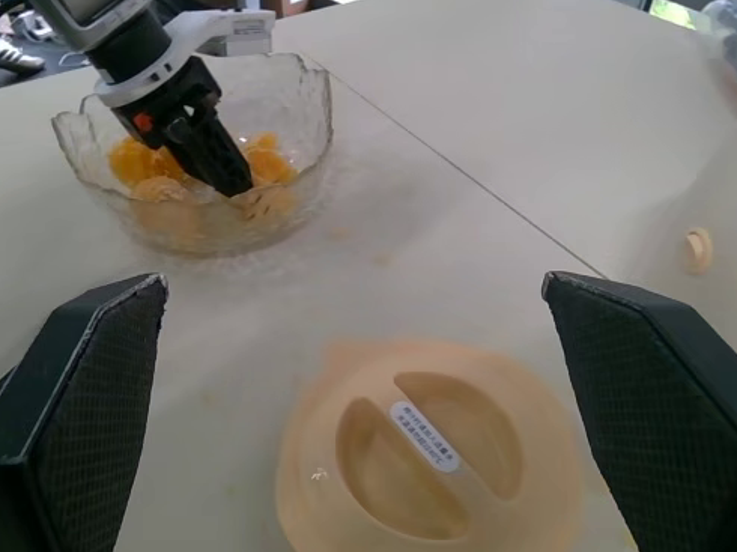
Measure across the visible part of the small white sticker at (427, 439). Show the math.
Physical size ≈ 3.8 cm
Edges: (395, 403), (455, 470)
Apparent size = √((455 - 395)² + (470 - 403)²) = 90 px
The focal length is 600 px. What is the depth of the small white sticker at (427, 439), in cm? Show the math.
Distance from the camera = focal length × physical size / apparent size = 600 × 3.8 / 90 = 25.3 cm
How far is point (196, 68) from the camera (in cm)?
34.6
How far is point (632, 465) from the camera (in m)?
0.08
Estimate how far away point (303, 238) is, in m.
0.40
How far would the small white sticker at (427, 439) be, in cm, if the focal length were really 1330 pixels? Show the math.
Distance from the camera = focal length × physical size / apparent size = 1330 × 3.8 / 90 = 56.2 cm
